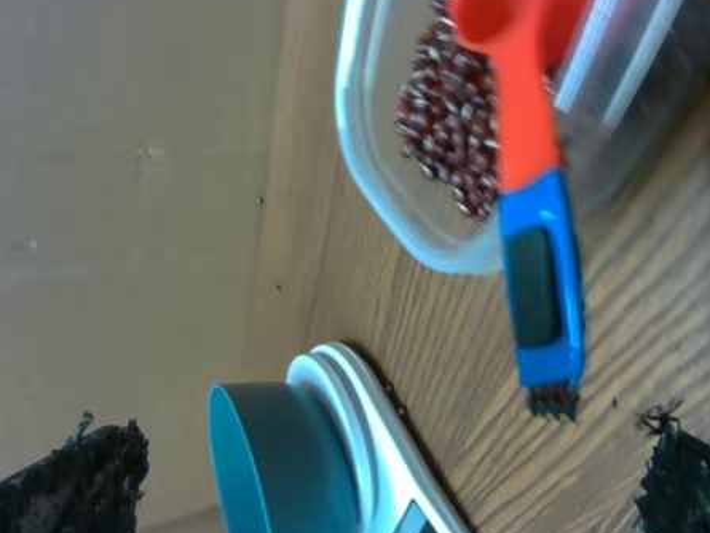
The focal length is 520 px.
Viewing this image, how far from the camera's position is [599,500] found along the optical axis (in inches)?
8.25

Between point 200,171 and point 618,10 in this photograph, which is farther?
point 200,171

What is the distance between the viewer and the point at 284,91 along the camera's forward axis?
461mm

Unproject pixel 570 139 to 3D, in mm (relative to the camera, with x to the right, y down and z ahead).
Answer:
(51, -30, 118)

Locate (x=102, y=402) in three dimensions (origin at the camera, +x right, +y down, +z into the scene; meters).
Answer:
(-0.327, 0.179, 0.709)

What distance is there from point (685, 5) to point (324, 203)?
311mm

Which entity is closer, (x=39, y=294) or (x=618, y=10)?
(x=618, y=10)

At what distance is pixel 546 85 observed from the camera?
0.12 meters

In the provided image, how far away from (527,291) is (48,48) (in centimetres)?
44.8

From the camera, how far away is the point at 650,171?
0.17m

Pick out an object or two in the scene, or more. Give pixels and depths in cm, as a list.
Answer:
- tub (367, 169): 20.5 cm

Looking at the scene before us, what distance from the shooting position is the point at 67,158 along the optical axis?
1.582 feet

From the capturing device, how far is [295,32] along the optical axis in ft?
1.38

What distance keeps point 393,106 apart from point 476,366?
142 mm

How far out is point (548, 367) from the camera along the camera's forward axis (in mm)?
107

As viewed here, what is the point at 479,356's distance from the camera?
26.8 cm

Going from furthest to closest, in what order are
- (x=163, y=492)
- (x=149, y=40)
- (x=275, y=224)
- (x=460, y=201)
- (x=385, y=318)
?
(x=163, y=492), (x=275, y=224), (x=149, y=40), (x=385, y=318), (x=460, y=201)

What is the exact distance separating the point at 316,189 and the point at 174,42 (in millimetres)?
177
